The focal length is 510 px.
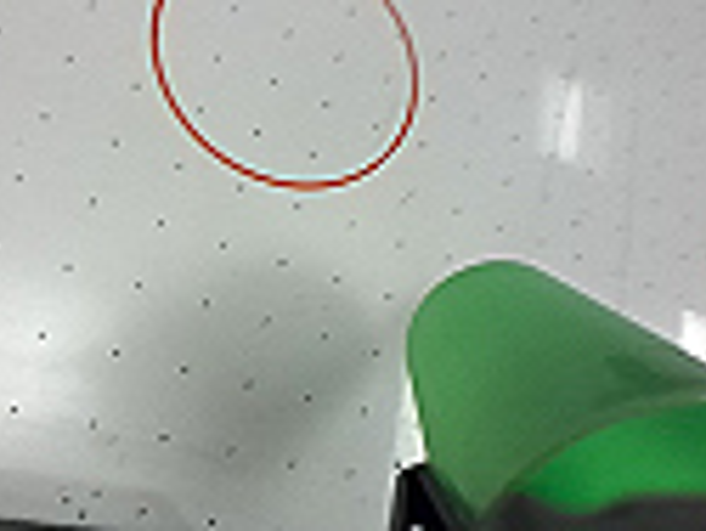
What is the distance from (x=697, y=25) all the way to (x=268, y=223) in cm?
31.0

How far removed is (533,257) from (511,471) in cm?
18.6

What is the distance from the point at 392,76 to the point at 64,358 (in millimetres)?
186

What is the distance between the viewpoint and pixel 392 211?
0.772ft

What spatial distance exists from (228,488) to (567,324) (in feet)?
0.468

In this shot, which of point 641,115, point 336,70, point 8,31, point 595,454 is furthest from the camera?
point 641,115

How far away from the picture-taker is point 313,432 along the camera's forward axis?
0.208 m

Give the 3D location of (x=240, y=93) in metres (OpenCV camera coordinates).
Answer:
(-0.049, -0.074, 0.220)

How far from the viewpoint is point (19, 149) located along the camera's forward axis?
18.8cm

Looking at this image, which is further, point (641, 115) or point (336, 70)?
point (641, 115)

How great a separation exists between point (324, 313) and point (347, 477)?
0.068m

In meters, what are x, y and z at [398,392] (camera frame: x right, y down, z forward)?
(0.020, 0.055, 0.222)

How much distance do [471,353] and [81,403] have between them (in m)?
0.141

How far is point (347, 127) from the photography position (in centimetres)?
23.4

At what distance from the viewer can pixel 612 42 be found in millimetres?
300

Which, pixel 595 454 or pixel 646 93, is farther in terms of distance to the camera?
pixel 646 93

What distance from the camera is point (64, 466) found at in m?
0.178

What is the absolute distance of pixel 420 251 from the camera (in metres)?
0.237

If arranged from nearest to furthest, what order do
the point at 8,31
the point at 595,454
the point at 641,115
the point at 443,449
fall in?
the point at 443,449 < the point at 595,454 < the point at 8,31 < the point at 641,115

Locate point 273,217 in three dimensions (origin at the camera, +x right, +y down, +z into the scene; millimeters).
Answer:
(-33, -20, 216)

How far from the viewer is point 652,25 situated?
1.027ft

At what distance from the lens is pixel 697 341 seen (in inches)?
11.35

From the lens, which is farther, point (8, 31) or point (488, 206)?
point (488, 206)
